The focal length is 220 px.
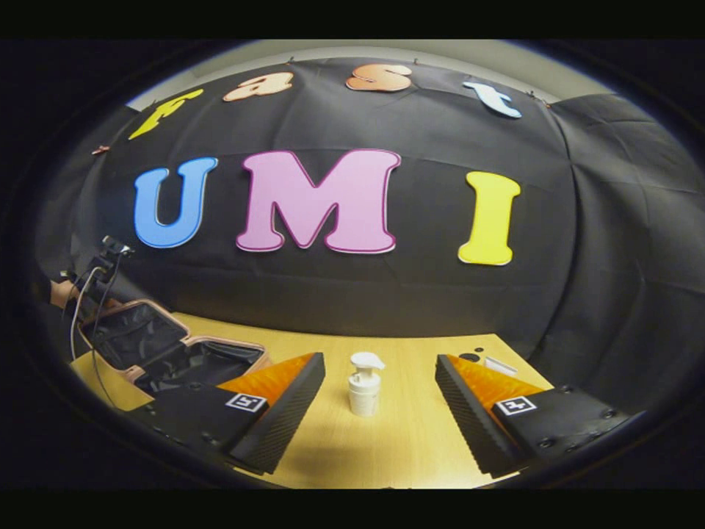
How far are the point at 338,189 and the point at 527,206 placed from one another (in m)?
0.49

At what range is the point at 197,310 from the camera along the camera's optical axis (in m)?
0.60

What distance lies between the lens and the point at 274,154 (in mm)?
435

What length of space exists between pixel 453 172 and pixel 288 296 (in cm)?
52.6

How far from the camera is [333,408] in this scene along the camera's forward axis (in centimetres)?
31.0

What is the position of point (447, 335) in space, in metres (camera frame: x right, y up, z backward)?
(0.268, -0.227, -0.562)

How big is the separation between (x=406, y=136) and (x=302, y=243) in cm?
37.2

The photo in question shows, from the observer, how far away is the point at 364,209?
0.47m

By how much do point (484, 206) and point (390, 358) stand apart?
47.8 cm

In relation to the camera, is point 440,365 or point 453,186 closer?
point 440,365

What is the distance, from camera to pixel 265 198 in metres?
0.47

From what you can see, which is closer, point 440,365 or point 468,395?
point 468,395

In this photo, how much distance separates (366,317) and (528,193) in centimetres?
59.6

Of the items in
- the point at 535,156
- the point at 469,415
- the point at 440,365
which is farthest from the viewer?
the point at 535,156

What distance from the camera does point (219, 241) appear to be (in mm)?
502

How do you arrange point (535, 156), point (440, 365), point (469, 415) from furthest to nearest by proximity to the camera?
point (535, 156) → point (440, 365) → point (469, 415)

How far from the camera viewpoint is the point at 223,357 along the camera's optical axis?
1.421ft

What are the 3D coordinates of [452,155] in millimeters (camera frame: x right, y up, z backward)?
(221, 300, -419)

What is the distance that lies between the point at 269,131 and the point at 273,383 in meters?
0.59

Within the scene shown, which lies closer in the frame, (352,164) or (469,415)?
(469,415)

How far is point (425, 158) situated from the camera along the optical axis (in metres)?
0.43

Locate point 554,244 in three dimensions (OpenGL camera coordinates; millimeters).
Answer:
(609, 92, -452)

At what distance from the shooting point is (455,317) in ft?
1.77
